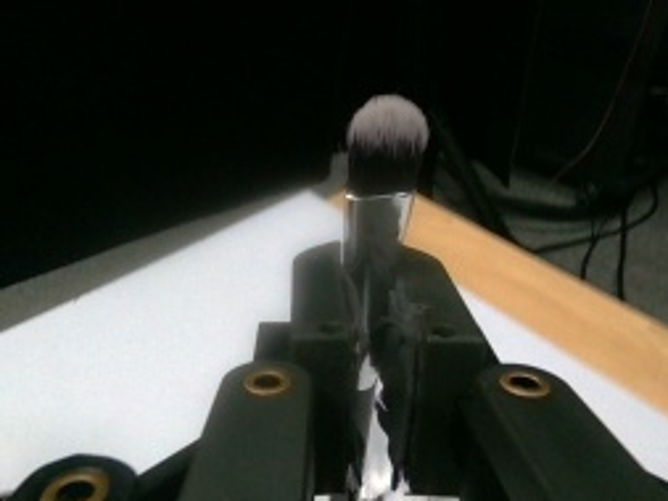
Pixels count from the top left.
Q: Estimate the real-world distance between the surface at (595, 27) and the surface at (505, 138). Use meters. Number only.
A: 0.32
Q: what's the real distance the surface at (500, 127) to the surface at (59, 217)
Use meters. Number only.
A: 1.09
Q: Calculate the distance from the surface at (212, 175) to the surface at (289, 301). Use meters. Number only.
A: 0.79
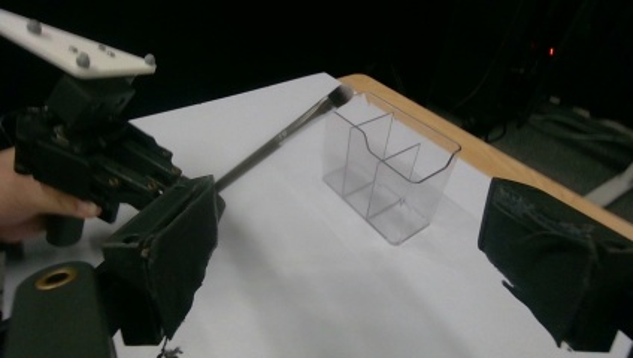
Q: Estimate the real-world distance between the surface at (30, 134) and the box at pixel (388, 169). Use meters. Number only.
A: 0.26
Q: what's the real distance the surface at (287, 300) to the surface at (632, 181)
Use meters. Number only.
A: 1.71
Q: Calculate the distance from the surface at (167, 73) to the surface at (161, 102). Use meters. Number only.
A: 0.09
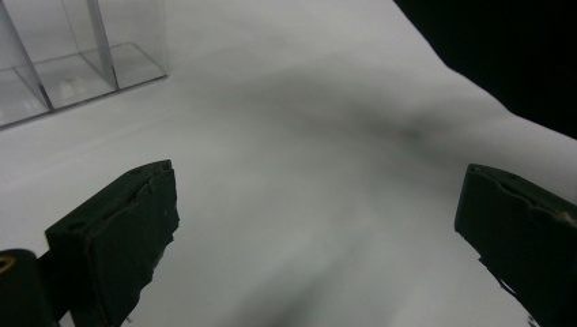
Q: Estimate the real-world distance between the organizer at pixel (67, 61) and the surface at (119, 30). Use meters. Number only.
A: 0.04
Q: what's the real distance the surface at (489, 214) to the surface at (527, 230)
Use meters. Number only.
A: 0.01
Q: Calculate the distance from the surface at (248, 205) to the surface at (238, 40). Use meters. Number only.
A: 0.19
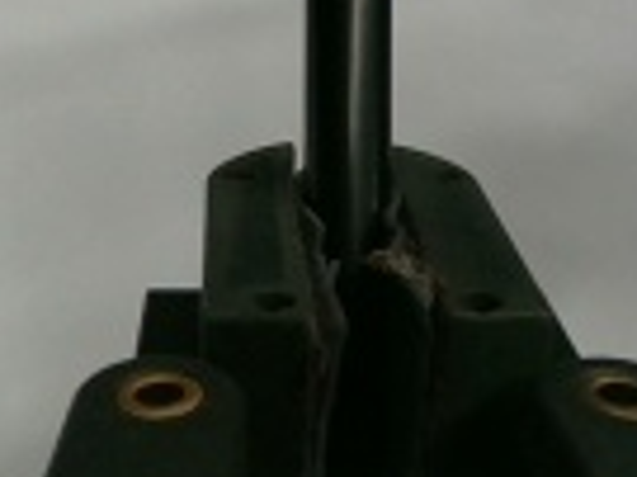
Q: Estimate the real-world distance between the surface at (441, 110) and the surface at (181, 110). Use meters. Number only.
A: 0.09
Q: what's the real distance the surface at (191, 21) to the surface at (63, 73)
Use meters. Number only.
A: 0.05
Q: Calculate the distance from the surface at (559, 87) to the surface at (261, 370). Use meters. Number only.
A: 0.29
